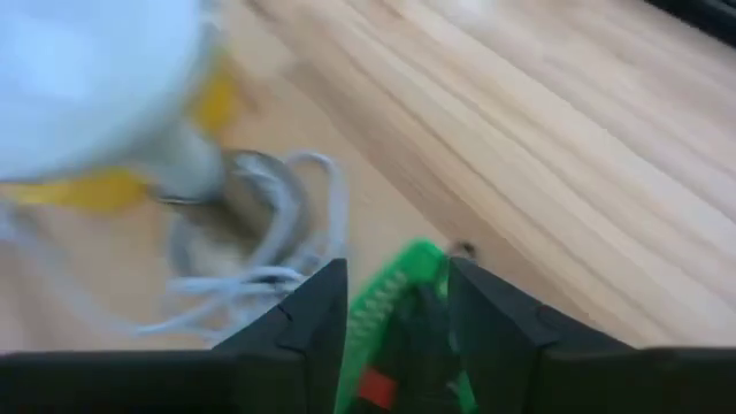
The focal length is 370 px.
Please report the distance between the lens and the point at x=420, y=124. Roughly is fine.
Maybe 0.28 m.
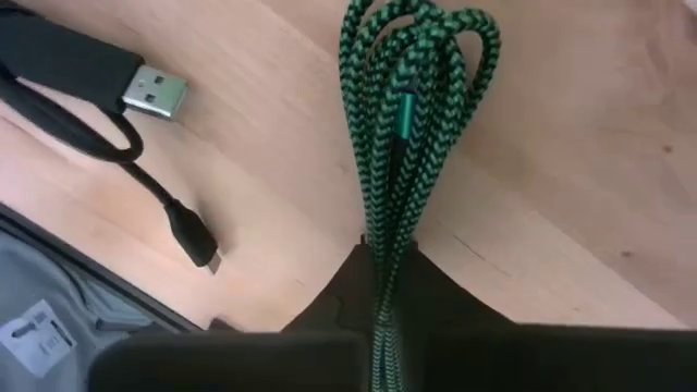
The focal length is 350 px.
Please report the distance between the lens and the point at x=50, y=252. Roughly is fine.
Maybe 0.17 m.
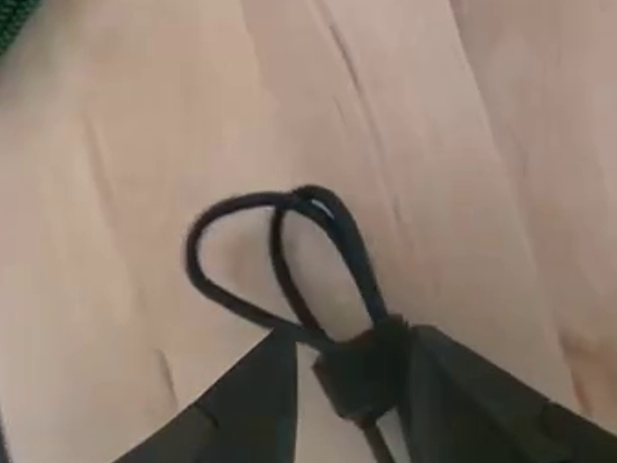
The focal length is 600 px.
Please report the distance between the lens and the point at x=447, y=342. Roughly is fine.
Maybe 0.10 m.
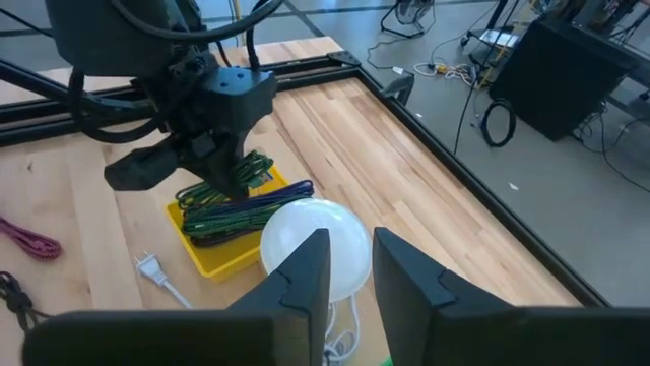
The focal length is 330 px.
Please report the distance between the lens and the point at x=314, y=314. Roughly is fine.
Maybe 0.06 m.
